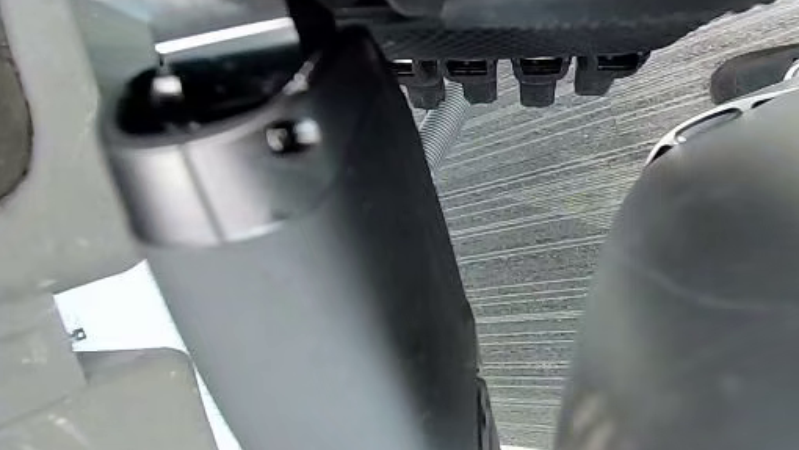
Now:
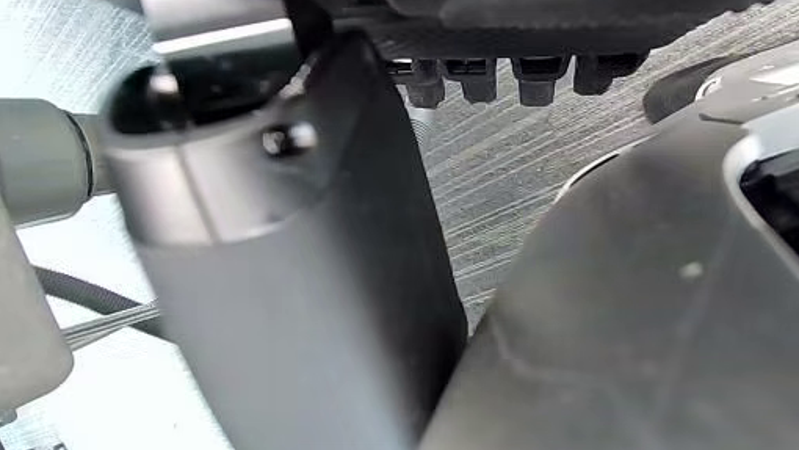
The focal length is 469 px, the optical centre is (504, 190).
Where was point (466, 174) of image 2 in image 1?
[506, 130]
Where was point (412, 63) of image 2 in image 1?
on the gripper
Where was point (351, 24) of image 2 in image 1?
on the gripper
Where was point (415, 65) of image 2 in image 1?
on the gripper
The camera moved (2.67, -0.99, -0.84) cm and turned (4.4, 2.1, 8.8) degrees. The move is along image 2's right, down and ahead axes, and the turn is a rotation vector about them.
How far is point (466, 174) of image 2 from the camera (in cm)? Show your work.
Match in image 1: (506, 130)
Lens distortion: small
With the camera's turn undone = (506, 130) rotated by (-4.4, -2.1, -8.8) degrees = (483, 168)
Disparity in x = 483 − 466 = 17 px
Pixels from centre = 483 − 504 = -21 px
Depth = (focal length × move right − pixels from centre × move ahead) ÷ disparity = (469 × 2.67 − (-21) × (-0.84)) ÷ 17 = (1252.23 − 17.64) ÷ 17 = 1234.59 ÷ 17 = 72.6 cm
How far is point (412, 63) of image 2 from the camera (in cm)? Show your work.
Match in image 1: it moves with the camera, so can't triangulate
Estimated depth ≈ 11.1 cm
